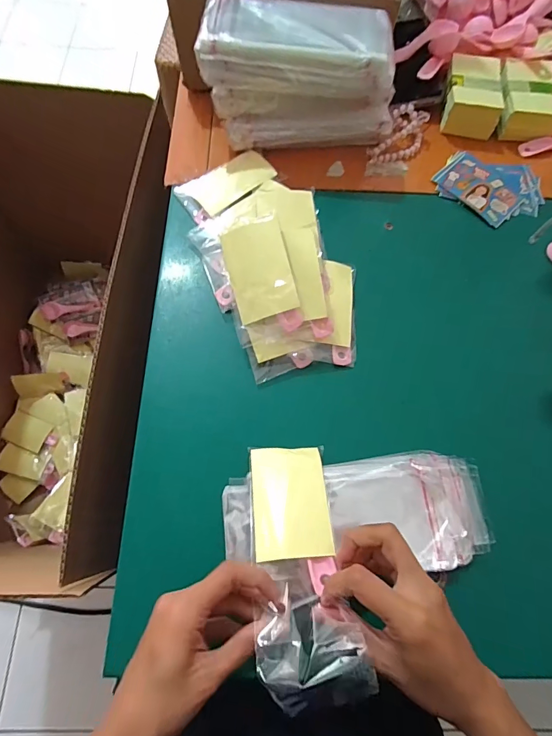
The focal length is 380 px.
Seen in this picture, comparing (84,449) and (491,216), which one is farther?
(491,216)

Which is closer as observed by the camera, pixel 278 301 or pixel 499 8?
pixel 278 301

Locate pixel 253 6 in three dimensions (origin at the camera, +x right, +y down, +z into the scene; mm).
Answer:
(-23, -369, 392)

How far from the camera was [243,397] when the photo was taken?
1.215 feet

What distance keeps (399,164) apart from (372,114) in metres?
0.06

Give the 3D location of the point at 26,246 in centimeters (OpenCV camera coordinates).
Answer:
(-52.3, -25.4, 80.6)

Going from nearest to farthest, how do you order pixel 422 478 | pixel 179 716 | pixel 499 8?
pixel 179 716, pixel 422 478, pixel 499 8

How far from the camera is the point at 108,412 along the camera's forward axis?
1.296 ft

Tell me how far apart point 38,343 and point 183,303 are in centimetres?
58.6

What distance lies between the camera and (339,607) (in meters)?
0.27

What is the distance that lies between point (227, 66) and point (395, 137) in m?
0.21

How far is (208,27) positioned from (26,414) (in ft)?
2.43

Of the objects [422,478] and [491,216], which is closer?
[422,478]

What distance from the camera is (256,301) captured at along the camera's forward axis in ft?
1.19

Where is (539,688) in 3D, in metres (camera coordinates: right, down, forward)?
(0.710, 0.862, 1.035)

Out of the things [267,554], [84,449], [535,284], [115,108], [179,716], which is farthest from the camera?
[115,108]

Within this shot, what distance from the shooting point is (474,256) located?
1.427 feet

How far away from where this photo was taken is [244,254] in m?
0.36

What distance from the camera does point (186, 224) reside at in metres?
0.43

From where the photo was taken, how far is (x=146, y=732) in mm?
219

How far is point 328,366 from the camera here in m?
0.39

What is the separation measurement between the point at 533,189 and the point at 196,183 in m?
0.41

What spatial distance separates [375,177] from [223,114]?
0.19 meters
